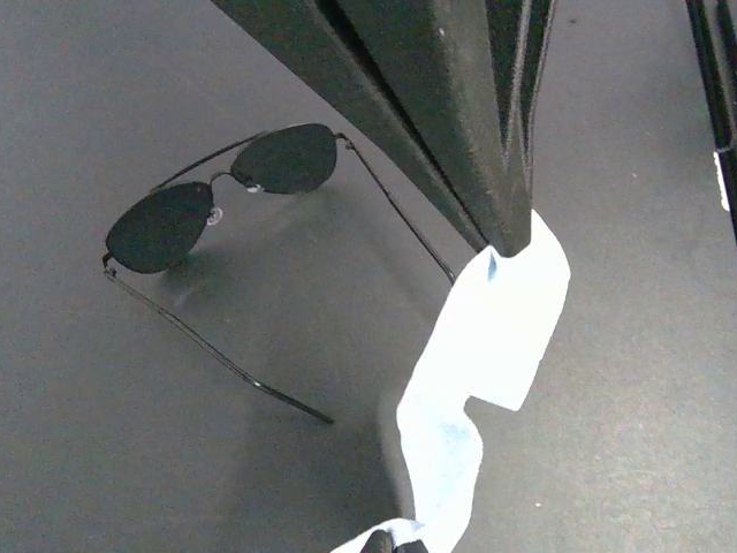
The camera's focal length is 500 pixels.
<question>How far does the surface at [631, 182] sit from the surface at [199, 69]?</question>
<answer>306 millimetres</answer>
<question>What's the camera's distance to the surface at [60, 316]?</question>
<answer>I'd estimate 289 millimetres.</answer>
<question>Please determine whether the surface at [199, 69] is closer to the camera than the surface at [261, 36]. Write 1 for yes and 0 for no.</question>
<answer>0</answer>
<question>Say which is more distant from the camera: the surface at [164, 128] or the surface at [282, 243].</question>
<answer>The surface at [164, 128] sits farther back.</answer>
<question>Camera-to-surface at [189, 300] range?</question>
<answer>Roughly 287 millimetres from the viewpoint.</answer>
